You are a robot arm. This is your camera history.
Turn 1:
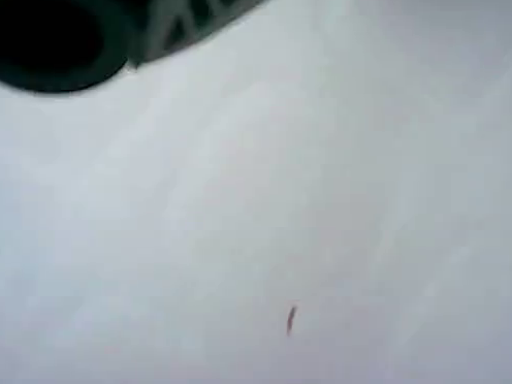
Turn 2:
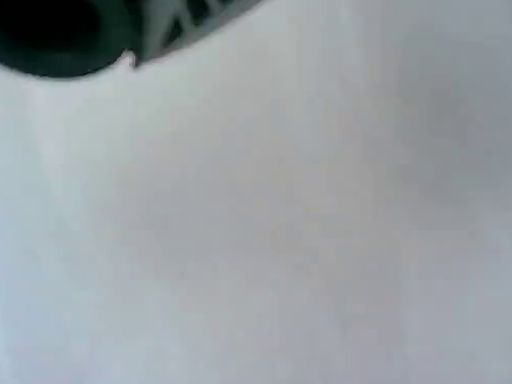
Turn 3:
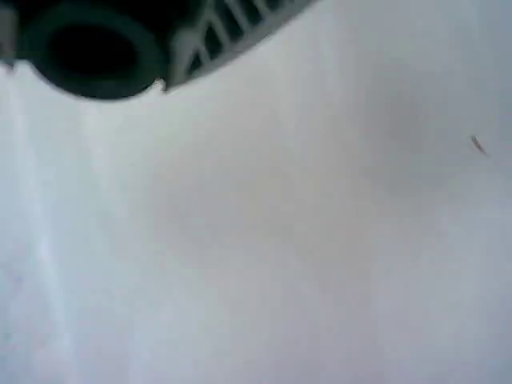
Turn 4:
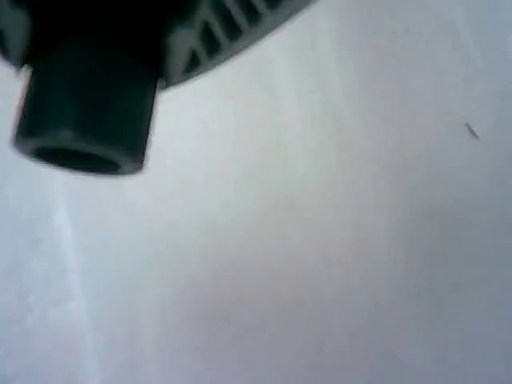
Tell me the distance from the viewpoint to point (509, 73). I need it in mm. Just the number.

200

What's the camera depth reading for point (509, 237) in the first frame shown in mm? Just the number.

289

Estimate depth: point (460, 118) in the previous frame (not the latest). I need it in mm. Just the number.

196

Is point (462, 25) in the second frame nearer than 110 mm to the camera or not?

no

